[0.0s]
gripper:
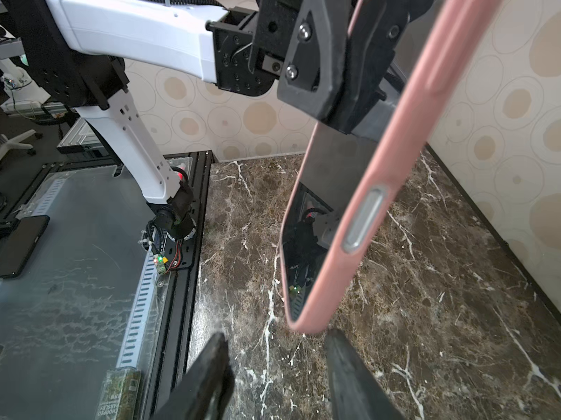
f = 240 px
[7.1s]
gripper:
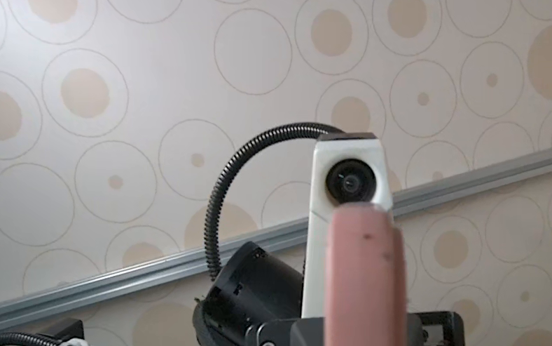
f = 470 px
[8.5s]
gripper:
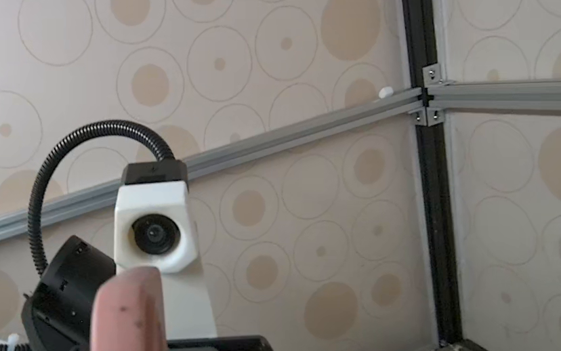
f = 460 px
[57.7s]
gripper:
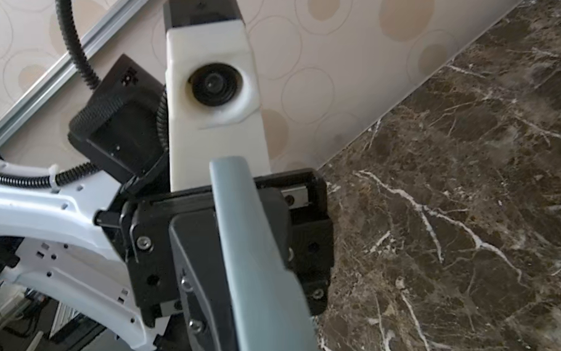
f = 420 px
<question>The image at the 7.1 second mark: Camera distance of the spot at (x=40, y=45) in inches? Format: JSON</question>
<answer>{"estimate_in": 27.0}</answer>
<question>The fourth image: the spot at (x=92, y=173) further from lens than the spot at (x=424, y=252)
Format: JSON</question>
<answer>{"estimate": false}</answer>
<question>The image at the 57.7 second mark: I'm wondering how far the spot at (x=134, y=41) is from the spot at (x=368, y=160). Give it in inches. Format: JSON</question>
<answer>{"estimate_in": 17.0}</answer>
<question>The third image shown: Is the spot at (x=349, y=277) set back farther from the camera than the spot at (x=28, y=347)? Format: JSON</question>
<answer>{"estimate": true}</answer>
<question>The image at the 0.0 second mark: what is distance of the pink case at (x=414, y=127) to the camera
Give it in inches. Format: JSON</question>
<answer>{"estimate_in": 2.2}</answer>
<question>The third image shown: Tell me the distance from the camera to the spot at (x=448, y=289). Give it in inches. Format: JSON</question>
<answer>{"estimate_in": 36.8}</answer>
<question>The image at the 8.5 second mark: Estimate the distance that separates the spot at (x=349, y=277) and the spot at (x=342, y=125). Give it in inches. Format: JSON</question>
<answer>{"estimate_in": 10.2}</answer>
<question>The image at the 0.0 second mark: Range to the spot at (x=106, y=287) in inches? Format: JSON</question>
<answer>{"estimate_in": 20.5}</answer>
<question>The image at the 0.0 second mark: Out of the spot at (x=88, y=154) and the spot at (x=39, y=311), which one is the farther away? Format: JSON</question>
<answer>{"estimate": "spot at (x=88, y=154)"}</answer>
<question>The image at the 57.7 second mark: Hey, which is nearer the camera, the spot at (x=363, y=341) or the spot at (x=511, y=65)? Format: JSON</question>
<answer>{"estimate": "spot at (x=363, y=341)"}</answer>
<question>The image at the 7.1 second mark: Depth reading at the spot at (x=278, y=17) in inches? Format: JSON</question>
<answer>{"estimate_in": 26.9}</answer>
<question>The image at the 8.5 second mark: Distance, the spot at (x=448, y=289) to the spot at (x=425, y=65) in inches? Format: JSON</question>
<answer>{"estimate_in": 14.9}</answer>
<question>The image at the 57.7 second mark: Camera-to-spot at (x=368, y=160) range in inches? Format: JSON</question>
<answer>{"estimate_in": 28.2}</answer>
